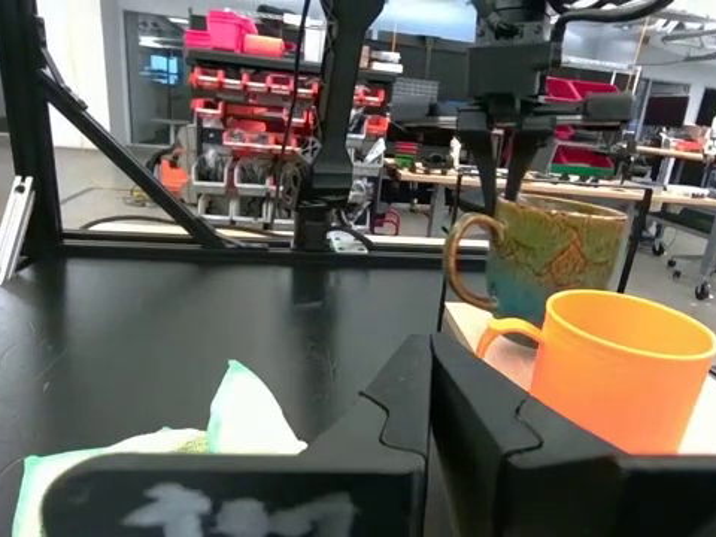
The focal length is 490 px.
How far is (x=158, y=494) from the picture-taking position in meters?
0.036

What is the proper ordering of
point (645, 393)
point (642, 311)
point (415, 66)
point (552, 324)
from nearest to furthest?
point (645, 393), point (552, 324), point (642, 311), point (415, 66)

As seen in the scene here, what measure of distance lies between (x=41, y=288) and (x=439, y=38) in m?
3.788

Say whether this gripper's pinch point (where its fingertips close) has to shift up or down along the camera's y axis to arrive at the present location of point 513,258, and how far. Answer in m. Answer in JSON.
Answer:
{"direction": "up", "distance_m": 0.026}

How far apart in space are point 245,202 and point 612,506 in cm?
230.0

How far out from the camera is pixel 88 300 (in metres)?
0.536

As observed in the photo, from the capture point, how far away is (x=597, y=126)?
1.233 ft

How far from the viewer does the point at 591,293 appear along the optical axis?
0.294 metres

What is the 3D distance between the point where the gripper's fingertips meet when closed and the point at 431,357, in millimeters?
19

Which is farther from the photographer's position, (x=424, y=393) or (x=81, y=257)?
(x=81, y=257)

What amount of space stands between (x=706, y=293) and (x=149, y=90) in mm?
4940

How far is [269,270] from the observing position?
676 mm

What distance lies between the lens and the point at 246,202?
225.0 cm

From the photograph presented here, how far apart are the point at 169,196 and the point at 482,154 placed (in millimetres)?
455

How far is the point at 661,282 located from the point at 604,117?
3.493 m

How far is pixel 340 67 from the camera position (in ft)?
2.015

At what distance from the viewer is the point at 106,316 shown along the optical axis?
1.661 ft

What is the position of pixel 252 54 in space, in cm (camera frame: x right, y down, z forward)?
(-45.1, -92.5, 209.7)

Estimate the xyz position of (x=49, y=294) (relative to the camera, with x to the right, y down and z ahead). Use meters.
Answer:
(-0.340, 0.029, 0.544)

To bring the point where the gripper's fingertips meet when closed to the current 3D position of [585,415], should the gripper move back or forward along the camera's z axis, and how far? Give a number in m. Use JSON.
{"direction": "forward", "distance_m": 0.136}

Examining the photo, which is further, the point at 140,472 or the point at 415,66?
the point at 415,66

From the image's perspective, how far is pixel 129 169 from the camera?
64.6 cm

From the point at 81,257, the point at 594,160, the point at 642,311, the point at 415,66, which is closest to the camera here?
the point at 642,311

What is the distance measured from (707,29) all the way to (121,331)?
5.726m

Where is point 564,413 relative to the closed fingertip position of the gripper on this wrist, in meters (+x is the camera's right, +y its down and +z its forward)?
(0.096, 0.060, 0.146)

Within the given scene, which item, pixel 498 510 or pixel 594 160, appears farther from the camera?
pixel 594 160

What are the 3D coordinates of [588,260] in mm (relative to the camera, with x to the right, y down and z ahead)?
(166, -6, 338)
